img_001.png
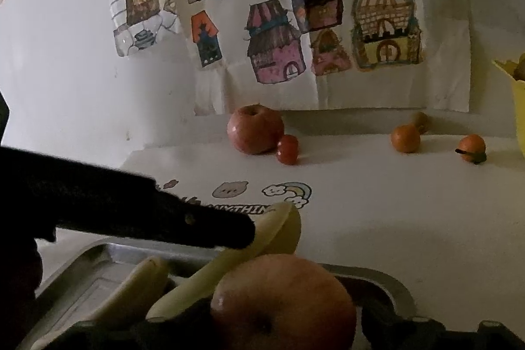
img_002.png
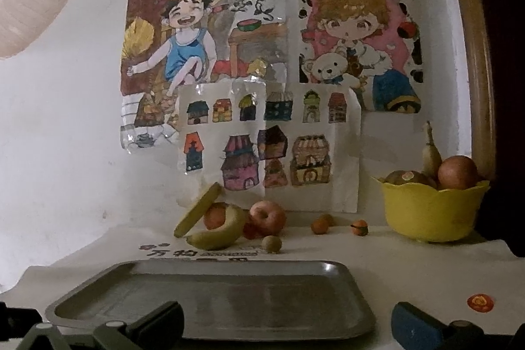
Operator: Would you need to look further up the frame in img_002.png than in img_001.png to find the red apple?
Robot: no
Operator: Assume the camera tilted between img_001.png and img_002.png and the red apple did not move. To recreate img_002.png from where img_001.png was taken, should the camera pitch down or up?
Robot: up
